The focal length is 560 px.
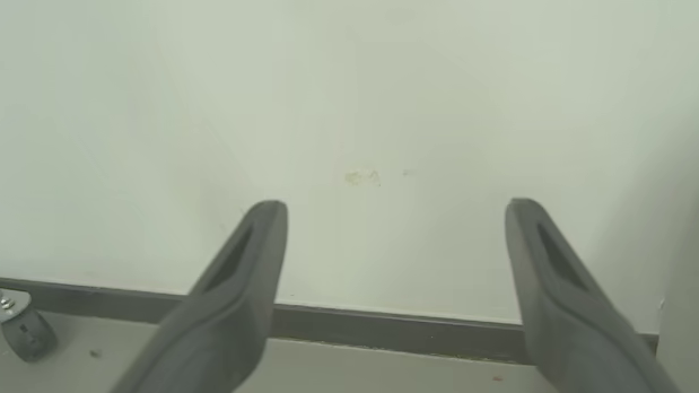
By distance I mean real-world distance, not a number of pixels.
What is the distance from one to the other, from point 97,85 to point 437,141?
288 millimetres

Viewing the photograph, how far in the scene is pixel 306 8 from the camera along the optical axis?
37.0 cm

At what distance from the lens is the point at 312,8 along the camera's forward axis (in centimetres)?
36.9

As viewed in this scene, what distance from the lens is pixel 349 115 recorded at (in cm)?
40.8

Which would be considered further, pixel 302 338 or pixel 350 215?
pixel 302 338

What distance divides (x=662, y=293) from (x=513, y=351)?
0.145 meters

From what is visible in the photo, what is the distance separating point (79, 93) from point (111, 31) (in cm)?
8.1

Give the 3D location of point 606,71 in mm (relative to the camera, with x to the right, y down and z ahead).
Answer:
(154, -76, 317)

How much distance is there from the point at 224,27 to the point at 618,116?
27.4 centimetres

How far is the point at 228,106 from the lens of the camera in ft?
1.462

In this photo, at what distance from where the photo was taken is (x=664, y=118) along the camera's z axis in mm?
320

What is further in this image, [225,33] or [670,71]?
[225,33]

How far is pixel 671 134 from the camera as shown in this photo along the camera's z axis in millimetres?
324

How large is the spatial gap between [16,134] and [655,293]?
58.6 centimetres

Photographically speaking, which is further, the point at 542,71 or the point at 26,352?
the point at 26,352

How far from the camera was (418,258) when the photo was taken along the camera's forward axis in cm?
46.7

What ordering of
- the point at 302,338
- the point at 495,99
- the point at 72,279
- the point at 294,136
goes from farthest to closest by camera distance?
the point at 72,279, the point at 302,338, the point at 294,136, the point at 495,99

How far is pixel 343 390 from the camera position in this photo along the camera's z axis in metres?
0.533

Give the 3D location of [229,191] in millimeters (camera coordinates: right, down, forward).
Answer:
(-103, -5, 502)

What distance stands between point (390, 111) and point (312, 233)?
0.496 feet

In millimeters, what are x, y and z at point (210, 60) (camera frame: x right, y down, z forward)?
(-101, -101, 425)

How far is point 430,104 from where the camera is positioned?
1.237ft

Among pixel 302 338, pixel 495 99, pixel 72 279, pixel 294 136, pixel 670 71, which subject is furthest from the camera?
pixel 72 279
